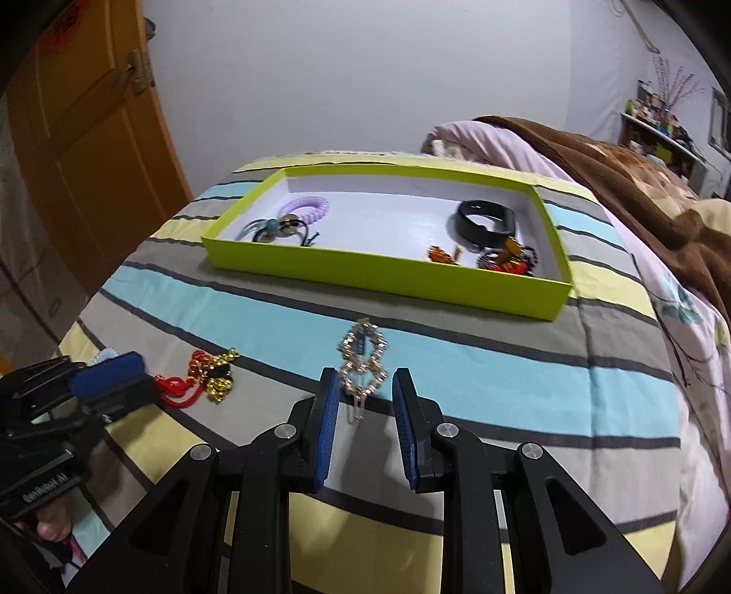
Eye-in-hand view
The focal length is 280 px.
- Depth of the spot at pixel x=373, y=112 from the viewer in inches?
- 40.5 inches.
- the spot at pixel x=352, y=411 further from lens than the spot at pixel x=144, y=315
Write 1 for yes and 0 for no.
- 0
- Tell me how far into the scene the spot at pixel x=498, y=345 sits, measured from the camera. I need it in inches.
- 5.9 inches.
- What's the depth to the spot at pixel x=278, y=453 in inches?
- 2.7 inches.
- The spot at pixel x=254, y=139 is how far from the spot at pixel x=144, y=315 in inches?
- 45.3 inches.
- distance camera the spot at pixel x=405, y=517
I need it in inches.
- 3.8 inches.
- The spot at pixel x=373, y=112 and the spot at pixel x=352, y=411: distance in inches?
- 50.3 inches.
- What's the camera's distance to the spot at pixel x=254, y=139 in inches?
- 40.2 inches.
